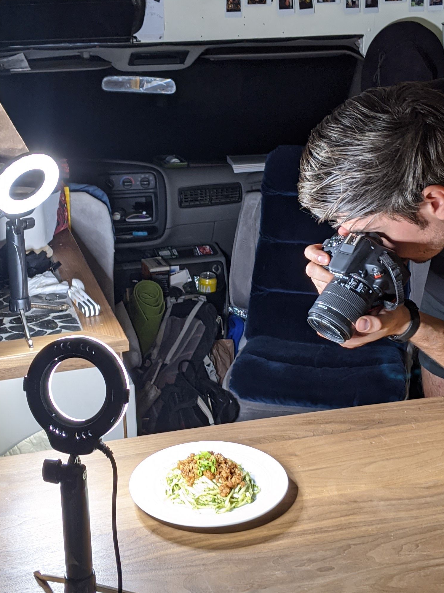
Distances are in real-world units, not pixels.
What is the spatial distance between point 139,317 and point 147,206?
1.41ft

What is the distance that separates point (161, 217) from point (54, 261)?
75 cm

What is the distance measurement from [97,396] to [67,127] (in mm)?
1485

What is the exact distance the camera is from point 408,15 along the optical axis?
3628 mm

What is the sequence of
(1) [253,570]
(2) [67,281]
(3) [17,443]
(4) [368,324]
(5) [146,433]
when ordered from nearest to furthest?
(1) [253,570] → (4) [368,324] → (3) [17,443] → (2) [67,281] → (5) [146,433]

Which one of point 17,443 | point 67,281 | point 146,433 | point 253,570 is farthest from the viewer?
point 146,433

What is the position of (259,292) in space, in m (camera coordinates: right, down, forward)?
(0.12, -0.01, 2.71)

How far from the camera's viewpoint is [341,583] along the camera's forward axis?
1.18 meters

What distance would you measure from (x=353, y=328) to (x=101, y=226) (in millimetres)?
1560

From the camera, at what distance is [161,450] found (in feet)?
4.87

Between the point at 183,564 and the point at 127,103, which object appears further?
the point at 127,103

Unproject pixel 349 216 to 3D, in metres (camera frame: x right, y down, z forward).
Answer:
(0.23, -0.14, 1.53)

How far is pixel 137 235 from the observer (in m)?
3.07

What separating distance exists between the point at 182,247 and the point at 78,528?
2.12m

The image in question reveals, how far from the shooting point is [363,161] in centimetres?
150

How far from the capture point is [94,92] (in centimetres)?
320

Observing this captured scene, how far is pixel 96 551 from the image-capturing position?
1.25 metres

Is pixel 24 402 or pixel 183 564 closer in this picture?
pixel 183 564

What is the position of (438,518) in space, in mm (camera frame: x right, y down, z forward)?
(338, 346, 1321)

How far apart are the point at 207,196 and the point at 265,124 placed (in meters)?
0.56

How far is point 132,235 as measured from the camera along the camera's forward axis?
307 centimetres

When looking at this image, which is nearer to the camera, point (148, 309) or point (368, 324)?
point (368, 324)

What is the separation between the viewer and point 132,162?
3038 millimetres
